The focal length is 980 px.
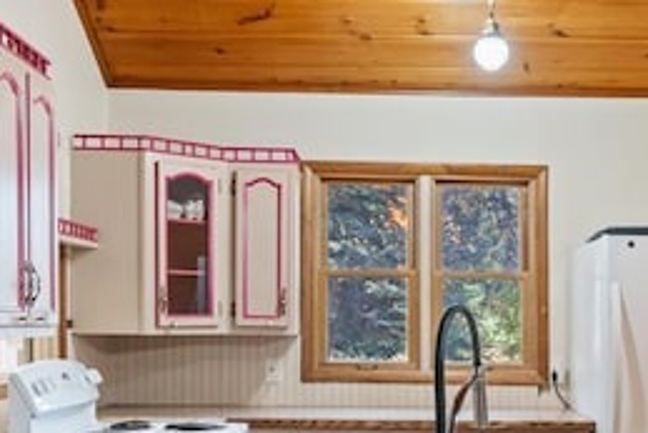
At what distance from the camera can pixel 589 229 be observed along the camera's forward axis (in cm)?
463

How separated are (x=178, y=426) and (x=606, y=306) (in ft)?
5.71

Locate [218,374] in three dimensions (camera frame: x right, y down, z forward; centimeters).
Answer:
(-49, 75, 466)

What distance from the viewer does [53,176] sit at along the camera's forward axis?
3006 mm

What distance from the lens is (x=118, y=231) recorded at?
4.19m

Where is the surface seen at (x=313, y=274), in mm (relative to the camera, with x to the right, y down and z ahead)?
(-44, 282, 4733)

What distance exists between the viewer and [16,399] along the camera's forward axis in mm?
3261

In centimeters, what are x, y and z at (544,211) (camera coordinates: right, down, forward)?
(106, -2, 466)

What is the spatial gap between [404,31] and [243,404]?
1856 mm

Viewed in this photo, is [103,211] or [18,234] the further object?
[103,211]

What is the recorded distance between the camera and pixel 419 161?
4.73m

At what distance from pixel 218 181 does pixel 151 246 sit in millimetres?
423

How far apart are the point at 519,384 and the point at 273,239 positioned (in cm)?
136

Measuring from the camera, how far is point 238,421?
4.12 metres

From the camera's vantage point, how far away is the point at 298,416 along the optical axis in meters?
4.16

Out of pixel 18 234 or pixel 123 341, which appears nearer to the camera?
pixel 18 234

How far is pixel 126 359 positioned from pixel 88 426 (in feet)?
3.35

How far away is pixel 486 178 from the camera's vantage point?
473cm

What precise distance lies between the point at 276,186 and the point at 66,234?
1.00 metres

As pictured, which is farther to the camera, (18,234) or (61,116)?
(61,116)

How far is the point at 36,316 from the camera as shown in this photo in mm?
2815
